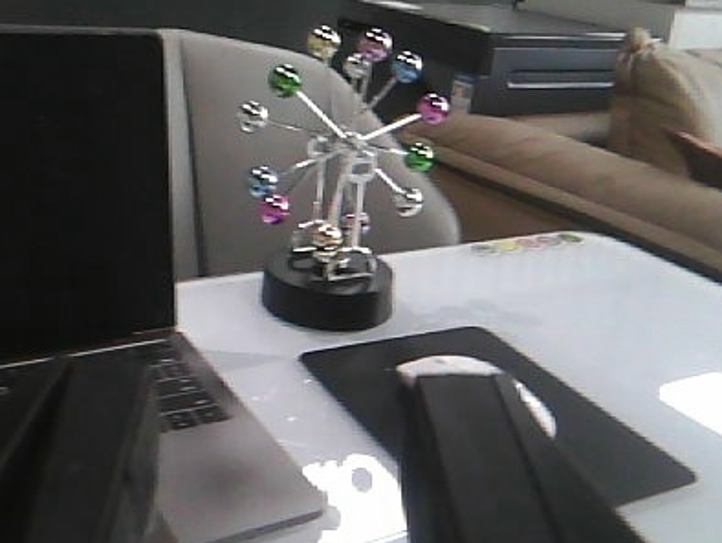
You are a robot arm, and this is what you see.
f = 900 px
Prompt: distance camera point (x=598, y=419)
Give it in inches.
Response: Maybe 23.7 in.

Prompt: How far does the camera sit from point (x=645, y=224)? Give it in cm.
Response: 136.1 cm from the camera.

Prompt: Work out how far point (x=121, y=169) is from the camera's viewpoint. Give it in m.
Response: Close to 0.579 m.

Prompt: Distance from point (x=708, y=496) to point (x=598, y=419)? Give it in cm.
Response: Somewhere around 8.2 cm.

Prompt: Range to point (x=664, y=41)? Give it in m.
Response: Estimated at 2.129 m.

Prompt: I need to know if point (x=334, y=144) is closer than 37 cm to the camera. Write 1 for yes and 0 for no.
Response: 0

